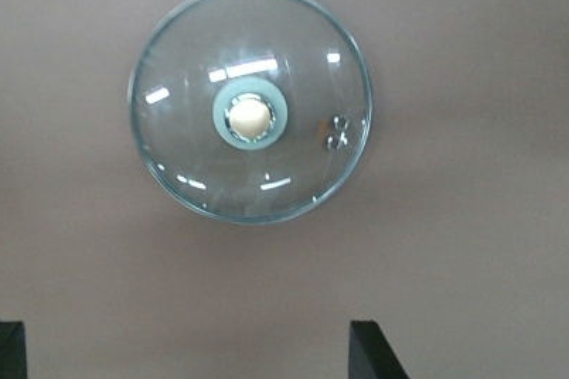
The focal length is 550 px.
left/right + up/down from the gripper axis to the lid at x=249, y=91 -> 3.4 centimeters right, then 6.4 centimeters up
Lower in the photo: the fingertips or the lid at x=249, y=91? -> the fingertips
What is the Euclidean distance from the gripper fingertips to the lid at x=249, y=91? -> 35.7 centimeters
